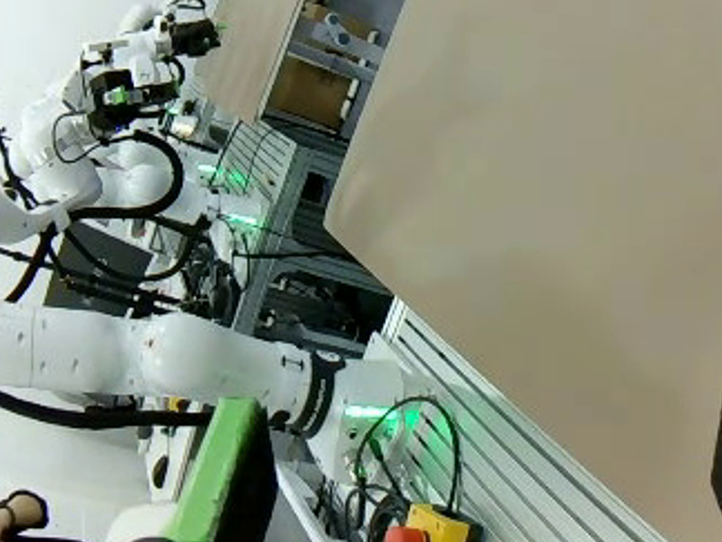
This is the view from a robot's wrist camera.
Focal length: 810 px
Let me know the depth of the surface at column 293, row 355. (in m) Leave out the unit.

1.140

Estimate the distance from the camera to the surface at column 261, row 217. (in m) Leave out the unit.

2.225

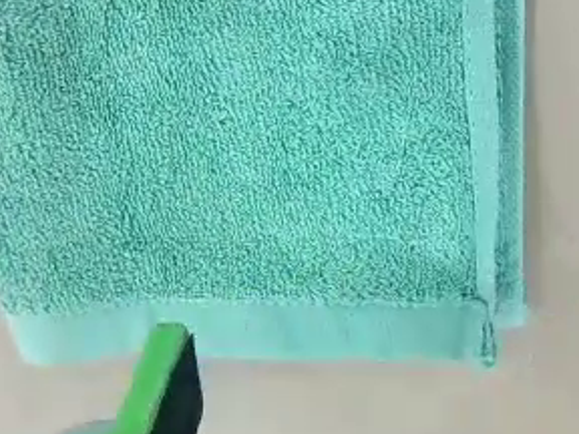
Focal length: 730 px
Let me know the depth of the surface at column 348, row 400. (in m) Leave out the unit.

0.239

Estimate the distance from the camera to the surface at column 242, row 183. (in m) Leave out the unit.

0.204

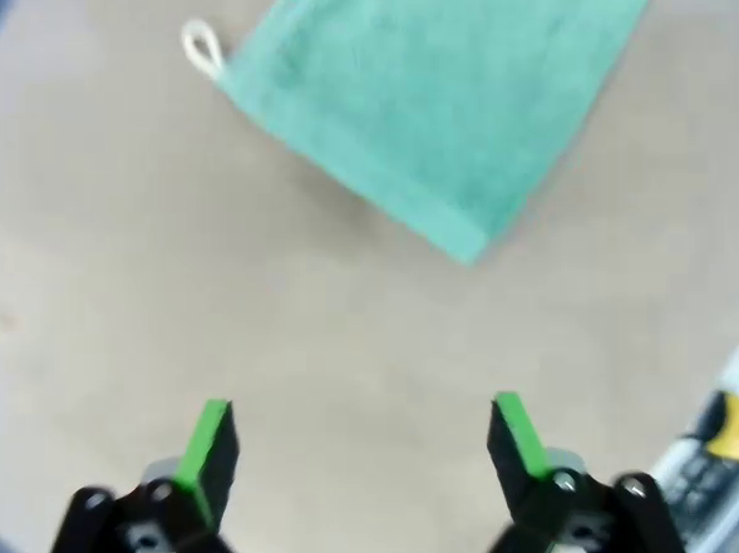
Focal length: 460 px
Let me know the depth of the surface at column 625, row 171. (in m) Leave out the unit.

0.253

Estimate the distance from the camera to the surface at column 493, row 164. (in m) Leave out the unit.

0.244

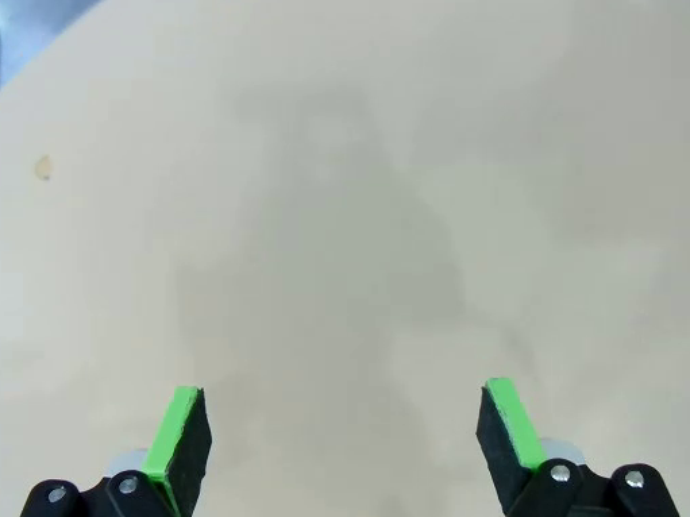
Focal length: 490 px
Let me know the depth of the surface at column 416, row 85. (in m) Leave out the unit.

0.279

Estimate the distance from the camera to the surface at column 405, row 342. (in m) Leave out the unit.

0.263

